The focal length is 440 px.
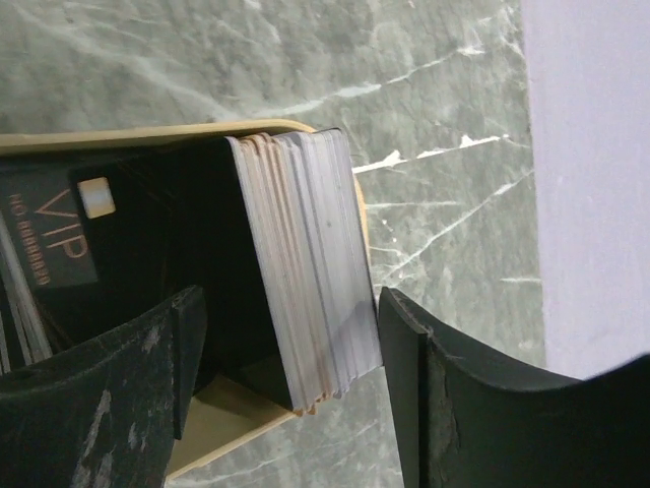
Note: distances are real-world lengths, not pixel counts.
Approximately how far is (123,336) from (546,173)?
347mm

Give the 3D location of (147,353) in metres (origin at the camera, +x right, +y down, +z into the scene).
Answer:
(-0.039, 0.024, 0.095)

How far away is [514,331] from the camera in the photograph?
1.148 feet

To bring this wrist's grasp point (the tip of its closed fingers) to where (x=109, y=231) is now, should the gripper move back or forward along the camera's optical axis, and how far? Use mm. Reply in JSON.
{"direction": "back", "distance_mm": 19}

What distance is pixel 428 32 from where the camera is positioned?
26.1cm

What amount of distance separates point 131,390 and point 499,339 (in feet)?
1.001

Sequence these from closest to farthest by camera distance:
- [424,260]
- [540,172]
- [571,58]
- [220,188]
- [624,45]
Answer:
1. [220,188]
2. [424,260]
3. [624,45]
4. [571,58]
5. [540,172]

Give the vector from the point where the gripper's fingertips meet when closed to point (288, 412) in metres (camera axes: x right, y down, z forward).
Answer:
(-0.001, 0.040, 0.001)

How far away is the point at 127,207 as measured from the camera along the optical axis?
0.438ft

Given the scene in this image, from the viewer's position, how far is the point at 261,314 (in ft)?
0.433

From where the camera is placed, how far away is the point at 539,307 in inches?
14.87

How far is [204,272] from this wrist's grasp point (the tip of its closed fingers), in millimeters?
31

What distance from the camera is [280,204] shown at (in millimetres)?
127

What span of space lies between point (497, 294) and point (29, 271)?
0.979 ft

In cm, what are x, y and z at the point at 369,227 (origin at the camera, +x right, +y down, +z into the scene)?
(2.3, -0.9, 23.8)

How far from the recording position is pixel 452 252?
290 mm

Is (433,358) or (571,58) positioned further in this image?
(571,58)

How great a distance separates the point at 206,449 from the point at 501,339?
0.870ft

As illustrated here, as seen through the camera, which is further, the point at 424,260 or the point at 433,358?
the point at 424,260

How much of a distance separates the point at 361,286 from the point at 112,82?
0.111 m

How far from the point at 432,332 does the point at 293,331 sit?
4.8cm

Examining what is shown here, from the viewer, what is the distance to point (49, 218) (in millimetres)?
118

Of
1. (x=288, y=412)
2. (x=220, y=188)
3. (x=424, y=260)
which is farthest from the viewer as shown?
(x=424, y=260)

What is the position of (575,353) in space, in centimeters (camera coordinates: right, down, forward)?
(21.0, 9.2, 37.6)

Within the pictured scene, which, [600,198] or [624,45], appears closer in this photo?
[624,45]

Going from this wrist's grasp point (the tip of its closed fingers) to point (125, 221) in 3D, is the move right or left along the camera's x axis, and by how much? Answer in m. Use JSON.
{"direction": "left", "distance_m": 0.050}

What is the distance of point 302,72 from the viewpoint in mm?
202
